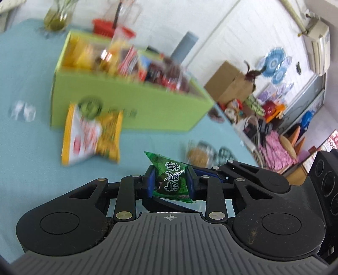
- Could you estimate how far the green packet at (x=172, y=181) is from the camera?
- About 0.136 metres
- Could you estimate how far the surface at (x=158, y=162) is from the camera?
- About 0.145 metres
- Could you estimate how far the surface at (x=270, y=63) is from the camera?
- About 1.035 metres
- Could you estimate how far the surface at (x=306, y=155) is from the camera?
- About 2.084 metres
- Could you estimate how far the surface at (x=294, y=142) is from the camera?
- About 2.232 metres
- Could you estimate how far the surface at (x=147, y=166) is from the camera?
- About 0.233 metres
